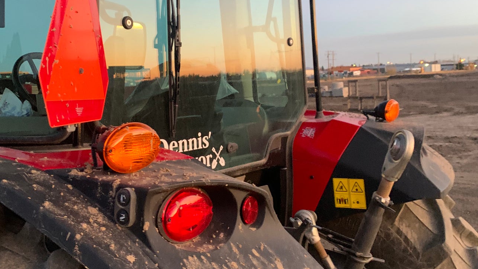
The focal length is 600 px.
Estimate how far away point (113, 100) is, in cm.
170.0
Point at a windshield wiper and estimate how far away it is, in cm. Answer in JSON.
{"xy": [172, 18], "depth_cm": 182.8}
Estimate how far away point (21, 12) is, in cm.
163.0
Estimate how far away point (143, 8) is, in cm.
176.9
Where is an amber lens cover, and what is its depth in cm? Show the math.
Position in the image: (130, 147)
Edge pixels: (102, 158), (158, 135)
Apparent size = sqrt((158 - 102)^2 + (158 - 135)^2) = 61 px
Real size ≈ 13.1 cm
Depth = focal length * real size / apparent size = 600 * 13.1 / 61 = 128.9 cm
